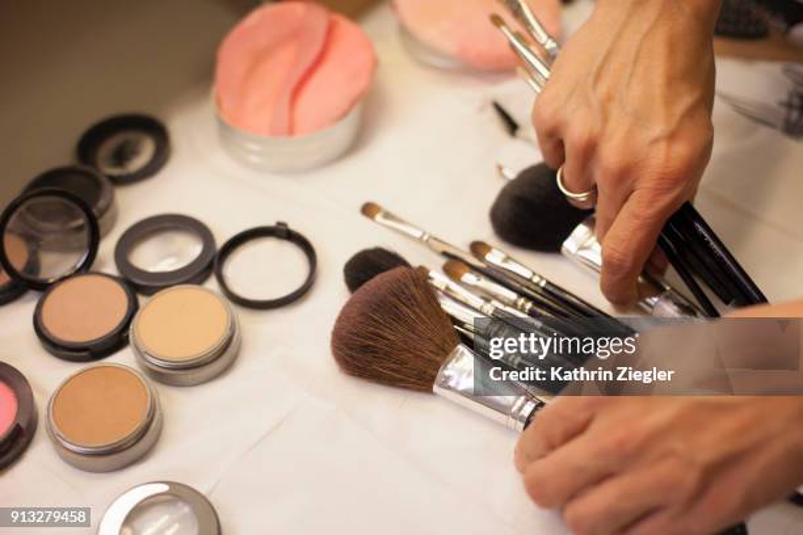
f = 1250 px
distance camera the powder pan at pixel (104, 417)
Say it as you would aloud.
Answer: fifty-nine centimetres
How wide does the brush with silver ferrule at pixel (419, 349) measure? Say it as you would aloud.
Answer: four centimetres
I'm wondering whether the powder pan at pixel (104, 417) is less wide than 8 centimetres. (yes/no)
Answer: yes
What's the end-to-end length of the metal tin at pixel (291, 144)? Say it as you would aloud.
Answer: seven centimetres
